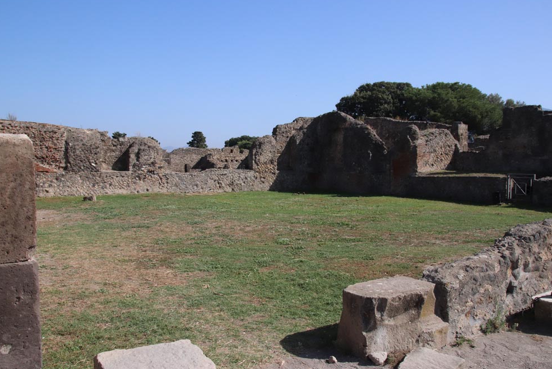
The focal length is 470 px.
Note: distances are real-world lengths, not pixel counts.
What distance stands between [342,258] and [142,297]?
2.96 metres

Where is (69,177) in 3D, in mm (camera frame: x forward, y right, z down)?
(16510, -7237, -255)

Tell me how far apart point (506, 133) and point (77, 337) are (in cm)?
2165

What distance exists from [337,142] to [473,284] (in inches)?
713

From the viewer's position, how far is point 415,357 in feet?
11.4

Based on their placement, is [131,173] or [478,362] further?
[131,173]

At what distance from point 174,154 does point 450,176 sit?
21069mm

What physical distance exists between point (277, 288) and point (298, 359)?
1.74 m

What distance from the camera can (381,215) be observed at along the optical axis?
37.9ft

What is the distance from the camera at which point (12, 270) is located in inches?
102

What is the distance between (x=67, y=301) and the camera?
4.87m

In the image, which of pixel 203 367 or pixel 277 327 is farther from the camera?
pixel 277 327

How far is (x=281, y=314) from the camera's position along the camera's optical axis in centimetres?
448

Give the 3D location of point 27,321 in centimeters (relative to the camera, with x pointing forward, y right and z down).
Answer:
(266, -140, 77)

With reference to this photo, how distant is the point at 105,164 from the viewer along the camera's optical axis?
2490 cm

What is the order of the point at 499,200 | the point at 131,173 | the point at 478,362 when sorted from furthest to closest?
the point at 131,173 → the point at 499,200 → the point at 478,362

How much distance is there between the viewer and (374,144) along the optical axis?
19.5 m

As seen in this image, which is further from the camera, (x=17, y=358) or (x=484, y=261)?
(x=484, y=261)

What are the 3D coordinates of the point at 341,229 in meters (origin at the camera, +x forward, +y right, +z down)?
(9.42, 1.30, 0.91)

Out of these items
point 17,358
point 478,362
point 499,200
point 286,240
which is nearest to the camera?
point 17,358

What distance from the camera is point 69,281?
5651 mm

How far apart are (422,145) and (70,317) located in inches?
647

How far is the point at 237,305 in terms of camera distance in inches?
186
